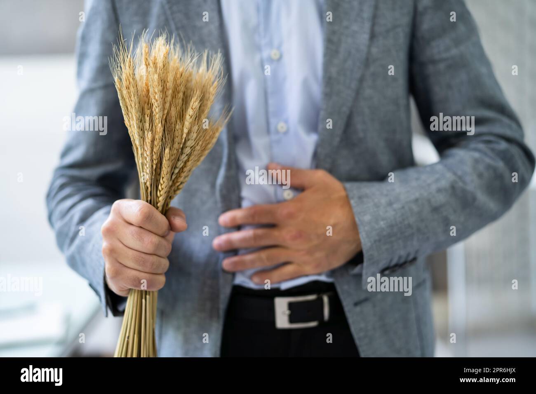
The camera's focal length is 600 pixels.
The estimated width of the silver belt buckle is 5 centimetres.
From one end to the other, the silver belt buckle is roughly 8 centimetres.
